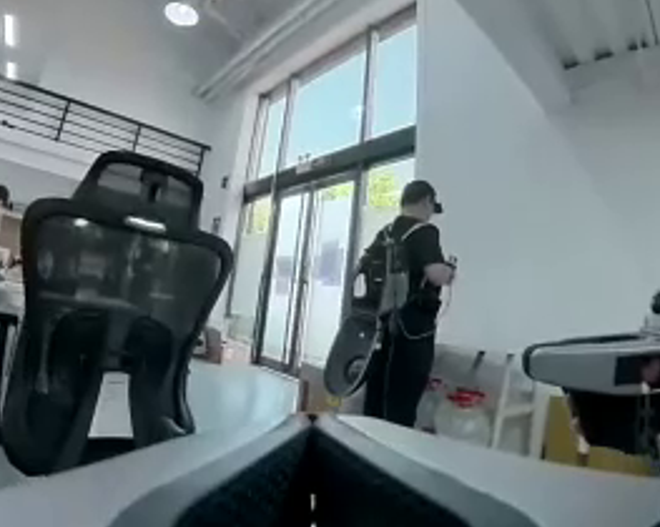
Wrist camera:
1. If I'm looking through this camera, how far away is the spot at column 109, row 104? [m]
5.22 m from the camera.
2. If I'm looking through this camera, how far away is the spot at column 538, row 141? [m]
2.44 m from the camera.
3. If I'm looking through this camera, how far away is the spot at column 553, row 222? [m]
2.33 m from the camera.
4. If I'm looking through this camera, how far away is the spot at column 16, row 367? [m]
0.73 m from the camera.
